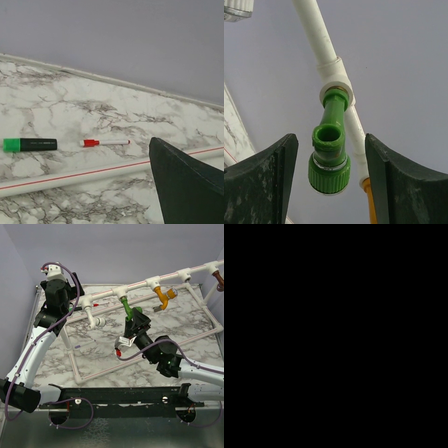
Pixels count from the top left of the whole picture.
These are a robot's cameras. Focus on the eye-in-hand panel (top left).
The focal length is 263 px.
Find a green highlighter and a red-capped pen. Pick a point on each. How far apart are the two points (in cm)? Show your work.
Green highlighter: pixel (30, 144), depth ≈ 51.0 cm
Red-capped pen: pixel (105, 142), depth ≈ 55.8 cm
Difference across the image ≈ 15.0 cm
Depth difference = 55.8 − 51.0 = 4.8 cm
Straight-line distance = √(difference across the image² + depth difference²) = √(15.0² + 4.8²) = 15.7 cm
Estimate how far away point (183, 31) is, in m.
0.522
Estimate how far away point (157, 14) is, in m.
0.495
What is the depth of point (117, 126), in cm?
58.9
